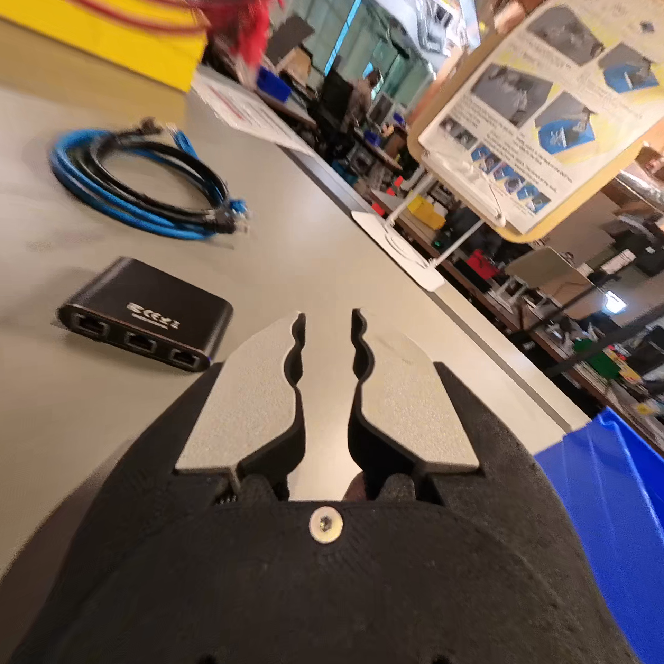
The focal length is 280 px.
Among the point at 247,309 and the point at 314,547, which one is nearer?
the point at 314,547

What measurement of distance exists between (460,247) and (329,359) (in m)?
1.936

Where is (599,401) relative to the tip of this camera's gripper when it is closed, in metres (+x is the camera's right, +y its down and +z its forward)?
(1.506, 0.399, 1.424)

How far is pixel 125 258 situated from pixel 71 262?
0.118 ft

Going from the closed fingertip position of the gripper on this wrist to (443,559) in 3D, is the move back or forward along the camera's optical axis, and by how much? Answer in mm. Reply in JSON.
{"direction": "back", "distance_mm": 99}

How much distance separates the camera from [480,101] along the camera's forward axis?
0.518 meters

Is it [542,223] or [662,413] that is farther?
[662,413]

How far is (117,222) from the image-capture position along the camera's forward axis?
0.216 metres

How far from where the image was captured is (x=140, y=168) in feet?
0.899

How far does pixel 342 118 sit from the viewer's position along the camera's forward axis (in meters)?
3.487

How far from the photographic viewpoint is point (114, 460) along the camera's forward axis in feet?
0.413

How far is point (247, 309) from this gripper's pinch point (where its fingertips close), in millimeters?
115

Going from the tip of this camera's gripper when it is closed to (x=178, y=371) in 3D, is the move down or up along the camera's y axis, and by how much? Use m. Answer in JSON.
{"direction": "down", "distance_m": 0.032}

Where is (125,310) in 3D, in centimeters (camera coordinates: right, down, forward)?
(-11.1, -1.2, 15.0)

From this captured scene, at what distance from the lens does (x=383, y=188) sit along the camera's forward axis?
4.973 meters

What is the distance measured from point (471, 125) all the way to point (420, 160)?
0.334 feet

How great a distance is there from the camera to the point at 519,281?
1.682 m

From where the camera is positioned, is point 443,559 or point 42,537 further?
point 42,537

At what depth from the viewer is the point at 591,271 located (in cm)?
343.2

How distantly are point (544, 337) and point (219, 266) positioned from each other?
1.828 meters

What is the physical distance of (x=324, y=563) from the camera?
45 millimetres

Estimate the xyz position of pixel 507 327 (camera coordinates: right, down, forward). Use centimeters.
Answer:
(107.7, -2.9, 171.3)

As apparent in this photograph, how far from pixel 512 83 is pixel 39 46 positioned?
27.02 inches

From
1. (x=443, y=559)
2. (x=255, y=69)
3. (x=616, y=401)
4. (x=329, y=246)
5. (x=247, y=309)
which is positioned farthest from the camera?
(x=616, y=401)

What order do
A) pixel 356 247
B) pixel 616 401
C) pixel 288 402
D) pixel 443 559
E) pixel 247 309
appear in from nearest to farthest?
pixel 443 559
pixel 288 402
pixel 247 309
pixel 356 247
pixel 616 401

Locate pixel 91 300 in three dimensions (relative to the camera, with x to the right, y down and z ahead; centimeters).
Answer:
(-12.3, -1.6, 14.3)
